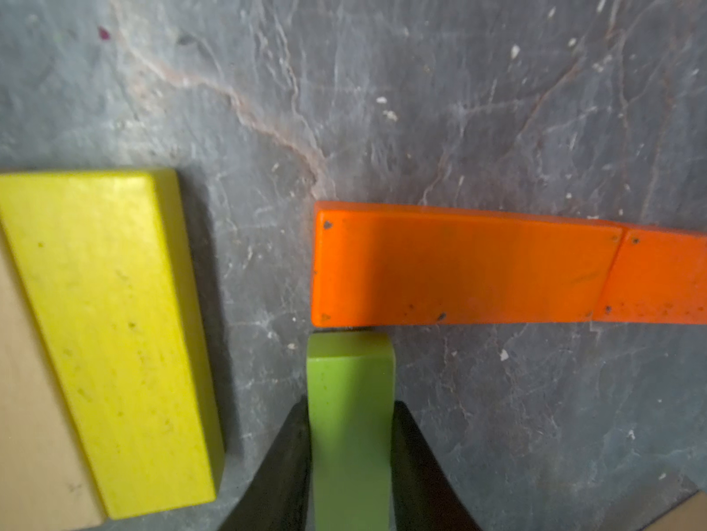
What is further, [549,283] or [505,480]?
[505,480]

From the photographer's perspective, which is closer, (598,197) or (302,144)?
(302,144)

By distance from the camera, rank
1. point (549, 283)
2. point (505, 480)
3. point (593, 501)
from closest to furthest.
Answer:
point (549, 283) → point (505, 480) → point (593, 501)

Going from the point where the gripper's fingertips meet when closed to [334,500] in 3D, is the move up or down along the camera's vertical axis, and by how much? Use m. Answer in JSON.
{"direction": "down", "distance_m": 0.018}

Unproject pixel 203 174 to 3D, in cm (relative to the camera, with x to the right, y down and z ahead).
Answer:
(-3.8, -2.1, 7.3)

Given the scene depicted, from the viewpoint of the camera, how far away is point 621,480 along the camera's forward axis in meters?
0.160

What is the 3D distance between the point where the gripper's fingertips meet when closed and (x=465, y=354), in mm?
48

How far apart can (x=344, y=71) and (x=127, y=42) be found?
48 millimetres

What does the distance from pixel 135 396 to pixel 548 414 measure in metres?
0.154

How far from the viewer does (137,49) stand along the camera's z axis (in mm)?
63

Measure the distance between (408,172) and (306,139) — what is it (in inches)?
1.16

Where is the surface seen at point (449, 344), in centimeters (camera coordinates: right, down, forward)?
(3.4, 2.7, 10.8)

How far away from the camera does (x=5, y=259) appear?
6.0 cm

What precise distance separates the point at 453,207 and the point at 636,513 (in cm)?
21.5

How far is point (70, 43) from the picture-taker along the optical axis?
0.061 m

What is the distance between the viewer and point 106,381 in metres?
0.074

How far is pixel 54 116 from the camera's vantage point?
0.064 m

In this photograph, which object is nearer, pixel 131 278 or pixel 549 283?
pixel 131 278

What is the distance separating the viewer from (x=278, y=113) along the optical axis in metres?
0.073

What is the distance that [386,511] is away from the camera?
9.4cm

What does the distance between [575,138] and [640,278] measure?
0.155 ft

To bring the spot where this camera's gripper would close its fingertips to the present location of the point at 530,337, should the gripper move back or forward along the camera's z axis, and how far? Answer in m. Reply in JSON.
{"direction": "forward", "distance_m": 0.018}

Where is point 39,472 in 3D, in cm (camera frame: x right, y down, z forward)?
(-8.2, 5.1, 7.9)

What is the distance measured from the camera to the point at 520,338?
11.4 cm

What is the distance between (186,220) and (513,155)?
0.310 feet

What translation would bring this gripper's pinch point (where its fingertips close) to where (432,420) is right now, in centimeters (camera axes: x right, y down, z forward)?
(3.1, 0.9, 2.2)

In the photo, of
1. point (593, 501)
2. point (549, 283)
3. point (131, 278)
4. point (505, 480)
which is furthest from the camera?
point (593, 501)
